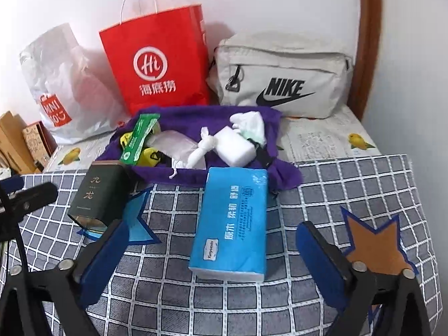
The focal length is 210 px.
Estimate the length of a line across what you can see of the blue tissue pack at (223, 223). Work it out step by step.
Physical size ≈ 8.4 cm
Endpoints: (198, 222), (265, 226)
Size in the image = √((265 - 198)² + (226 - 222)²) = 67 px
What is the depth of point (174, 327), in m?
0.201
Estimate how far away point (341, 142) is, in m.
0.396
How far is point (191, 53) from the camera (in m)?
0.401
